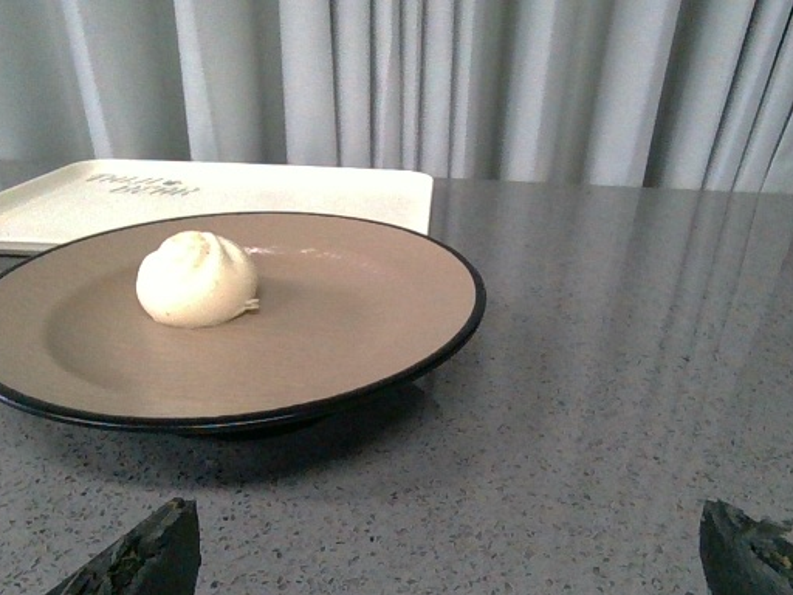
(1) Relative to the hand, does the plate at pixel (370, 302) fall on the left or right?
Solution: Left
(2) What is the forward (approach-axis) distance from the jaw tips to the plate at pixel (370, 302)?
Solution: 22.5 centimeters
